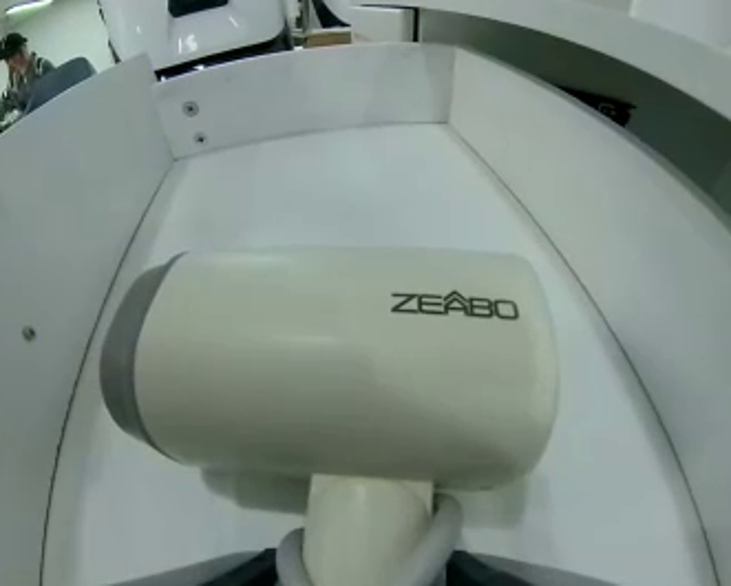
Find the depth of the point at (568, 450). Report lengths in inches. It's 4.7 inches away.
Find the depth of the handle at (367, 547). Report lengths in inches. It's 2.7 inches away.
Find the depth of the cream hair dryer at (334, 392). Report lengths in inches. It's 3.0 inches away.
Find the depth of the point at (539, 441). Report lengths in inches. It's 2.9 inches away.
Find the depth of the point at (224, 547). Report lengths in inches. It's 3.6 inches away.
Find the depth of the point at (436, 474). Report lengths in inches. It's 3.1 inches away.
